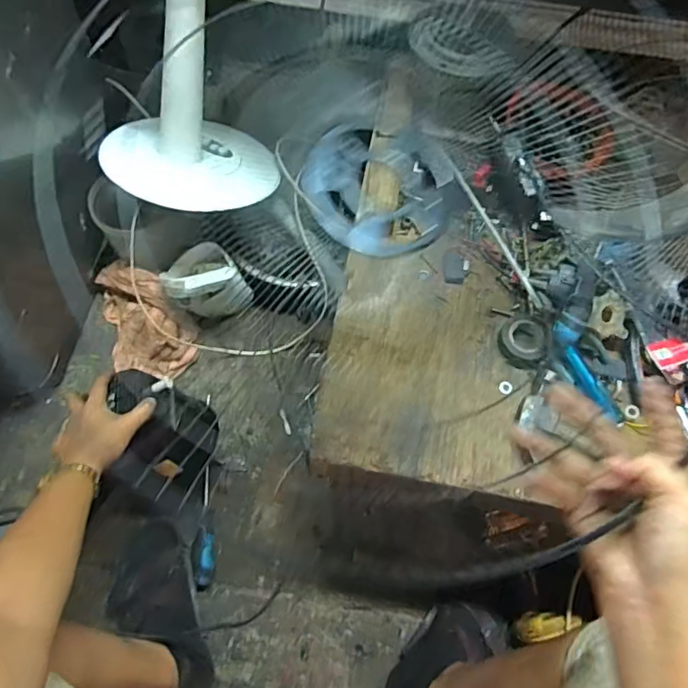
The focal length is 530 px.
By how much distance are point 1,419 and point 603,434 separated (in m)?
0.908

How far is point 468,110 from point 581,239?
0.220 meters

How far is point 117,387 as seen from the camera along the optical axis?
69.9 cm

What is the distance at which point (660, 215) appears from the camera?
0.599m

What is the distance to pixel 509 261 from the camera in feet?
2.148

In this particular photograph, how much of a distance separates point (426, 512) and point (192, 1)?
796 millimetres

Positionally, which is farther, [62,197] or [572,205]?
[62,197]

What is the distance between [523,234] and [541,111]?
0.498ft

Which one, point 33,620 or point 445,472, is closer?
point 33,620

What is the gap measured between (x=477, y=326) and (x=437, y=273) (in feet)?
0.276

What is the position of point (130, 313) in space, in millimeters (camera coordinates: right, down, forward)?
(-384, -54, 952)

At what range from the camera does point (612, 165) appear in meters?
0.647

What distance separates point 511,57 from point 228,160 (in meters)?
0.458

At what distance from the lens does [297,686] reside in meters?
0.761

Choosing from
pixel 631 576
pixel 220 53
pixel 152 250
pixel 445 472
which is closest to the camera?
pixel 631 576

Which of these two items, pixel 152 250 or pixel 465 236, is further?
pixel 152 250

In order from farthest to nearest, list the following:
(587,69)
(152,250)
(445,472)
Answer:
(152,250), (587,69), (445,472)

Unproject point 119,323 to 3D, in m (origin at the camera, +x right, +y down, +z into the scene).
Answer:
(-0.410, -0.038, 0.963)

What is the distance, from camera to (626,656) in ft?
1.046

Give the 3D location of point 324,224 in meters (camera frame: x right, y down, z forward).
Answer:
(-0.015, -0.089, 0.397)

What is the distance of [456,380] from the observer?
61.3 cm

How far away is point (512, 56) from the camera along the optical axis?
2.171ft

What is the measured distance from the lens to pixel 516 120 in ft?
2.212
